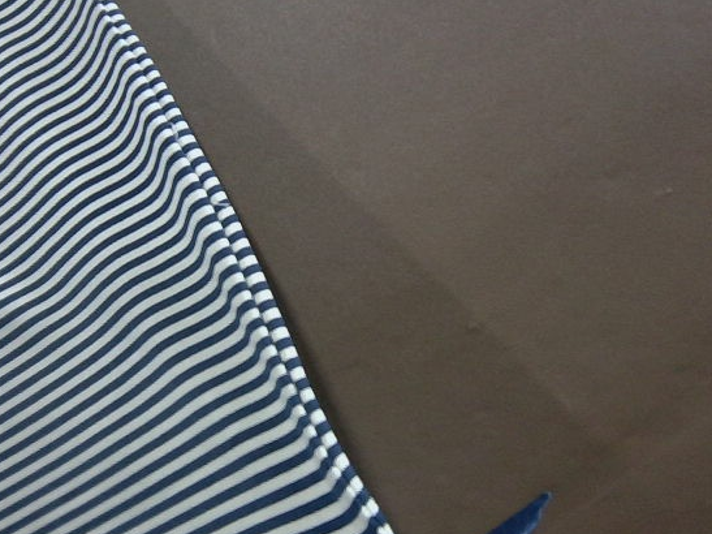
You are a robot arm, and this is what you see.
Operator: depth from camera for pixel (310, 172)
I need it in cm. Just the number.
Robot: 22.0
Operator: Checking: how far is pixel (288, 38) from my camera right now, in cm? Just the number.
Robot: 22.8
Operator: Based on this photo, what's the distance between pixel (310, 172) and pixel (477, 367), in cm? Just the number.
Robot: 9.1
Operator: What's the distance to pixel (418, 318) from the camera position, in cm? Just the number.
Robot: 20.8
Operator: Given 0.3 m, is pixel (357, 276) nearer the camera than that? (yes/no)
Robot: yes
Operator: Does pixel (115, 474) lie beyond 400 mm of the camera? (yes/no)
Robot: no
